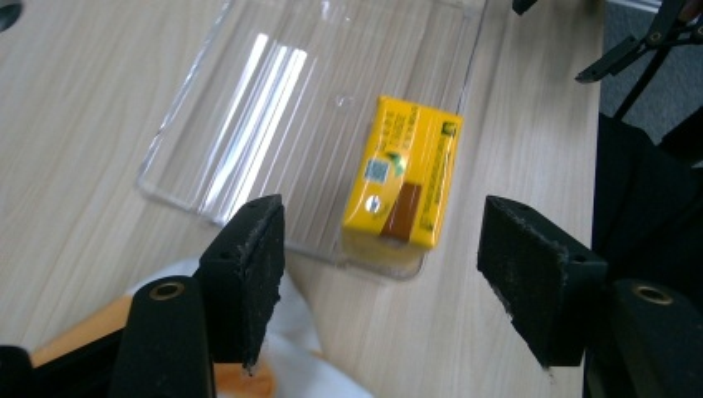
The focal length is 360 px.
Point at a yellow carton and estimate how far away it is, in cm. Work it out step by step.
Pixel: (393, 213)
Opposite edges: (356, 176), (444, 201)
Size in the image = √((444 − 356)² + (201 − 176)²) = 91 px
True size ≈ 3.8 cm
Distance from the camera = focal length × true size ÷ size in the image = 360 × 3.8 ÷ 91 = 15.0 cm
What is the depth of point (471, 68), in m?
0.30
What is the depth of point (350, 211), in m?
0.15
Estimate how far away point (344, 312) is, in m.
0.24
